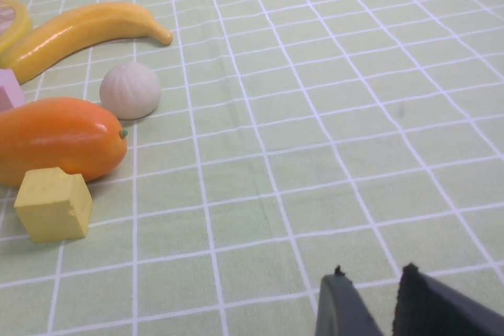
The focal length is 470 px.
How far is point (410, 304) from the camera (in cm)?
10.0
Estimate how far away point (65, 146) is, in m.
0.323
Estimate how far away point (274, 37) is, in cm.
47.3
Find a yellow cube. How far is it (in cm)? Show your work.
Pixel: (54, 199)
Edges: (14, 208), (91, 201)
Span in the image = √((91 - 14)² + (208 - 201)²) = 77 px
Real span ≈ 5.2 cm
Distance = focal length · real span / span in the image = 470 · 5.2 / 77 = 31.7 cm
